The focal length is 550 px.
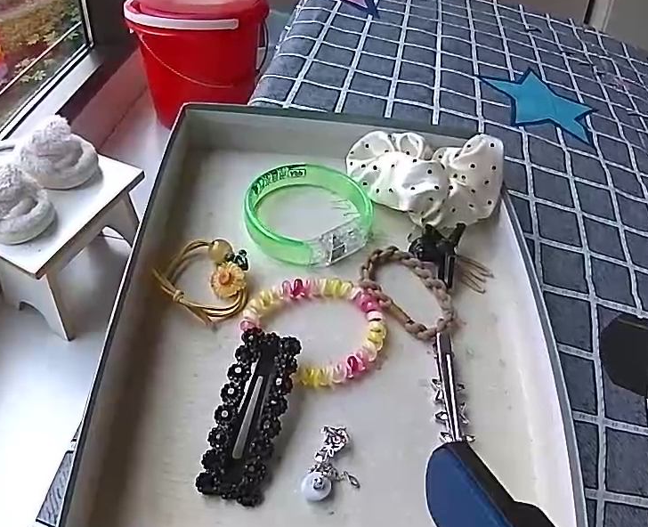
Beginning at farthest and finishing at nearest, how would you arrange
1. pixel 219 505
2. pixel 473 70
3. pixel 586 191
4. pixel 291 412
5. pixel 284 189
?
1. pixel 473 70
2. pixel 586 191
3. pixel 284 189
4. pixel 291 412
5. pixel 219 505

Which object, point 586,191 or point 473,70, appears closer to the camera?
point 586,191

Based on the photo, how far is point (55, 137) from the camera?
818mm

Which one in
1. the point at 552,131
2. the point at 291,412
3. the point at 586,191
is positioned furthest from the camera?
the point at 552,131

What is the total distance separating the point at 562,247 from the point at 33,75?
110.9cm

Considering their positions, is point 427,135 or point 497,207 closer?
point 497,207

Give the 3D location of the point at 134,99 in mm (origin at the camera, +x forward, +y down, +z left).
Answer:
(1392, -457, 501)

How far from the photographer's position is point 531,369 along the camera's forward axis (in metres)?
0.270

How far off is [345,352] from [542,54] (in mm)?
485

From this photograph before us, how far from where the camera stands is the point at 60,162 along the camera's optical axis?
2.704ft

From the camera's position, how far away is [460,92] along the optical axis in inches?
18.80

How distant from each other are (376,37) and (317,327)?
0.377m

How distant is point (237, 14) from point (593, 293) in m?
1.015

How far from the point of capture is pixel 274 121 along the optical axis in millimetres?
362

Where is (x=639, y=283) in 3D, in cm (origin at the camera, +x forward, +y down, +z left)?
(34.2, 1.1, -22.6)

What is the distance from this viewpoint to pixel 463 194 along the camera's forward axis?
1.045 ft

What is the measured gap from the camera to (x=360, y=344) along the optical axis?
27.5cm

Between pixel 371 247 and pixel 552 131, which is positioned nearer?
pixel 371 247

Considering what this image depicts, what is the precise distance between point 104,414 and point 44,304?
0.746 metres

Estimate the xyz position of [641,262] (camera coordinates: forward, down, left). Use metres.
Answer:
(0.358, -0.003, -0.238)

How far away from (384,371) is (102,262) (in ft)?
2.858

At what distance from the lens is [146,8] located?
1083 mm

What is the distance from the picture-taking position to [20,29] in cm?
93.4
